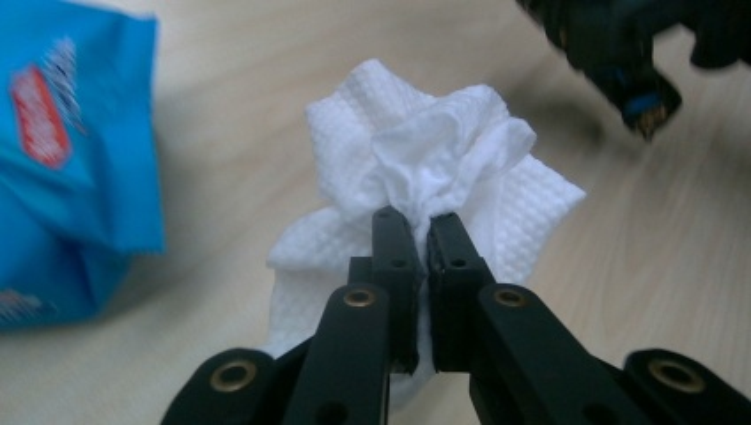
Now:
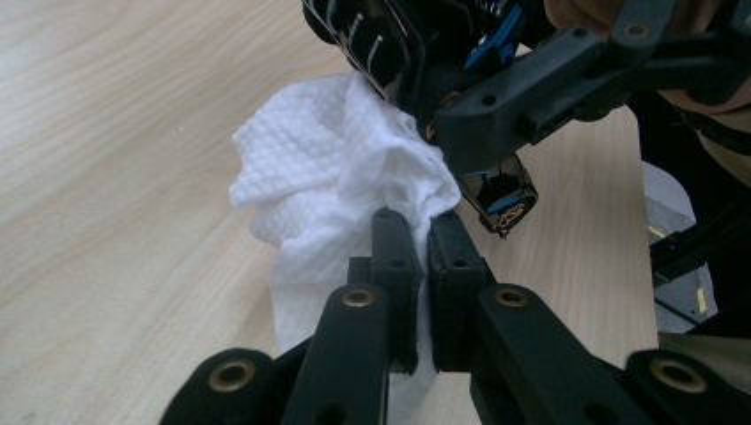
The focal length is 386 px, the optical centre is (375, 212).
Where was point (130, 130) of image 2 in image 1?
[344, 18]
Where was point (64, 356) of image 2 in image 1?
[306, 129]
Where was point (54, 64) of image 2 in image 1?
out of view
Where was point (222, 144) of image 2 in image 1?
[404, 39]
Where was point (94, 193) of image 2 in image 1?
[322, 49]
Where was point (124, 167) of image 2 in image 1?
[341, 38]
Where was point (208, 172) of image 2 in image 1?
[394, 53]
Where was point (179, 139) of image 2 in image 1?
[376, 30]
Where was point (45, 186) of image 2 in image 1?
[295, 39]
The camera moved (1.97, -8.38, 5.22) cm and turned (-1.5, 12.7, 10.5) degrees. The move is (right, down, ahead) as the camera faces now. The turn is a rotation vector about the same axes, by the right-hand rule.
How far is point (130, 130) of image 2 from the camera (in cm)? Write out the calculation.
Match in image 1: (344, 18)
Lens distortion: small
With the camera's turn undone = (344, 18) rotated by (1.5, -12.7, -10.5) degrees = (215, 12)
Shift in y = 12 - 130 = -118 px
Pixels from centre = 12 - 212 = -200 px
Depth = (focal length · move down - pixels from centre · move ahead) / shift = (386 · (-8.38) - (-200) · 5.22) / (-118) = (-3234.68 - (-1044)) / (-118) = -2190.68 / (-118) = 18.6 cm
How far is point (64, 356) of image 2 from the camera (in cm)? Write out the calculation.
Match in image 1: (306, 129)
Lens distortion: small
With the camera's turn undone = (306, 129) rotated by (1.5, -12.7, -10.5) degrees = (196, 135)
Shift in y = 135 - 356 = -221 px
Pixels from centre = 135 - 212 = -77 px
Depth = (focal length · move down - pixels from centre · move ahead) / shift = (386 · (-8.38) - (-77) · 5.22) / (-221) = (-3234.68 - (-401.94)) / (-221) = -2832.74 / (-221) = 12.8 cm
